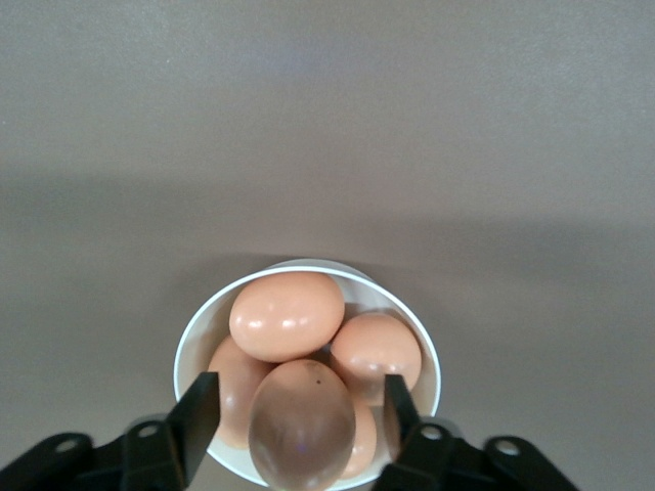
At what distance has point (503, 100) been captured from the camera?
0.587 ft

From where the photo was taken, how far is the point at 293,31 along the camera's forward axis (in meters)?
0.174

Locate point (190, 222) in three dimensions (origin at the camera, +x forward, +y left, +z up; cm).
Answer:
(19.9, 7.0, 1.2)

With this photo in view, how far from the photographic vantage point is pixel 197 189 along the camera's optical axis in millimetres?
194

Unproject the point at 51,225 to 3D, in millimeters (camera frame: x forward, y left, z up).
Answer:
(201, 143, 11)

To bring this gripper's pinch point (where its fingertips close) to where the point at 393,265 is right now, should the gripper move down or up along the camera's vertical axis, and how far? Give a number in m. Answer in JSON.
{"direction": "up", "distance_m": 0.050}

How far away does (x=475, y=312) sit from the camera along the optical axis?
20.7cm

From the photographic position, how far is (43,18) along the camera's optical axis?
0.175 m

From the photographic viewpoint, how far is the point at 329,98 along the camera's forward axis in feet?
0.593

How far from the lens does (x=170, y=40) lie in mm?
176

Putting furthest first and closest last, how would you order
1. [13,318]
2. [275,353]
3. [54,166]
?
[13,318], [54,166], [275,353]

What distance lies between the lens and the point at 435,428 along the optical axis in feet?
0.367

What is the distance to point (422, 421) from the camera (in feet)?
0.388

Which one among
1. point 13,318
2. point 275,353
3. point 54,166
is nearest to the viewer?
point 275,353

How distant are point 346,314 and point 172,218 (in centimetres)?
10.0

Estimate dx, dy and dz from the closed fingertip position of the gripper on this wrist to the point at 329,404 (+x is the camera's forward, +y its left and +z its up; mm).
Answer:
(-13, -10, -1)

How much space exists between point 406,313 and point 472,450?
69 millimetres

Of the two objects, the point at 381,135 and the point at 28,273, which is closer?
the point at 381,135

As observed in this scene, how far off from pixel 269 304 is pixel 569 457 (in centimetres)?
20.2

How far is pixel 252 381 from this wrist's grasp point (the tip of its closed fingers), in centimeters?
2.7

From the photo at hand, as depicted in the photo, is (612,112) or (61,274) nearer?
(612,112)

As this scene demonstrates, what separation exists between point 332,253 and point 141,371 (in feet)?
0.425

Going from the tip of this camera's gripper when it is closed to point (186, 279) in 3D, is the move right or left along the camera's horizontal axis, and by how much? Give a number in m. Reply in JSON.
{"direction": "left", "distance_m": 0.064}

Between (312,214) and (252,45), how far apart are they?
3.19 inches

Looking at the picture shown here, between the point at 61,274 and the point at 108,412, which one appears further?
the point at 108,412

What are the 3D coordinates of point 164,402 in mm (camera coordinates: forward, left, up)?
(229, 96, -90)

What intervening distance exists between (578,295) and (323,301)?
134 millimetres
